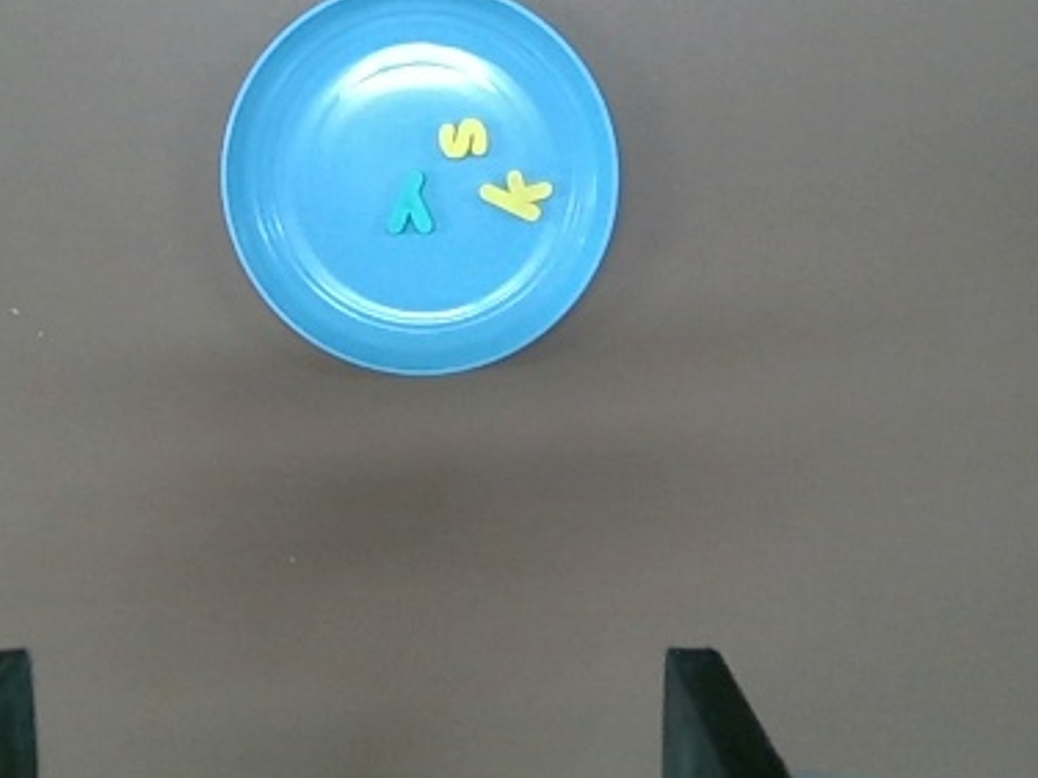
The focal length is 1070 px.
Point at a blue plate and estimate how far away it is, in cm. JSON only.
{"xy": [420, 161], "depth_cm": 54.7}
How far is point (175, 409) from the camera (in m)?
0.577
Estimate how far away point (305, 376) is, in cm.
57.3
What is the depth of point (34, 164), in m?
0.560
